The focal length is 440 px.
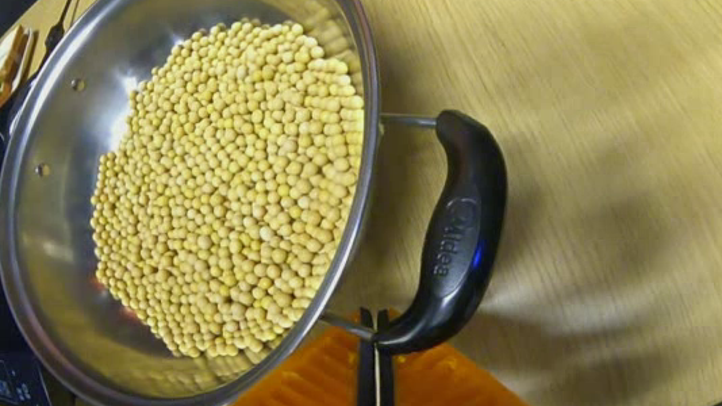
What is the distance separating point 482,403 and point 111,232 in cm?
22.9

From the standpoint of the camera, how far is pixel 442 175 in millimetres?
175

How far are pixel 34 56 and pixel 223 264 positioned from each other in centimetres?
46.8

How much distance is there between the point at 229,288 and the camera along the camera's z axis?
19.0 centimetres

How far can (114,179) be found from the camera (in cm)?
24.0

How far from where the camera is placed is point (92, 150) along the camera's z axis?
0.822 feet

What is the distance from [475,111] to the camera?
0.586 feet

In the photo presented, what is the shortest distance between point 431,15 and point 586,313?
0.566ft

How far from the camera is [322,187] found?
183 mm

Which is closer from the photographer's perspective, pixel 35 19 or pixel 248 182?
pixel 248 182

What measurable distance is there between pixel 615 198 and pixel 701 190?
3.8cm

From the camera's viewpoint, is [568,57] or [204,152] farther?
[204,152]

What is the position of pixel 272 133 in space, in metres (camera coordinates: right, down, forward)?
(-0.042, -0.037, 0.200)

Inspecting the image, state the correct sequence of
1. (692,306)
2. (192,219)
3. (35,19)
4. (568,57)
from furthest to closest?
(35,19), (192,219), (568,57), (692,306)

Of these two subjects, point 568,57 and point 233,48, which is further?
point 233,48

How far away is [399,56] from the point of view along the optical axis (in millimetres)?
199

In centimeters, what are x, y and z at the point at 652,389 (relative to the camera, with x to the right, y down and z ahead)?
(10.7, 8.7, 12.3)

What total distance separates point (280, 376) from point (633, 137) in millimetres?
158

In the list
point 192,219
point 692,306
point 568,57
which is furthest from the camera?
point 192,219

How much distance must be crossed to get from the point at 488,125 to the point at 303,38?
0.342 feet

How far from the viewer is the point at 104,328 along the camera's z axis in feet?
0.665

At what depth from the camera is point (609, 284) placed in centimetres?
14.1

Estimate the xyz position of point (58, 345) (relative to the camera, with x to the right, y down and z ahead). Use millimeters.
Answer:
(-159, 96, 179)
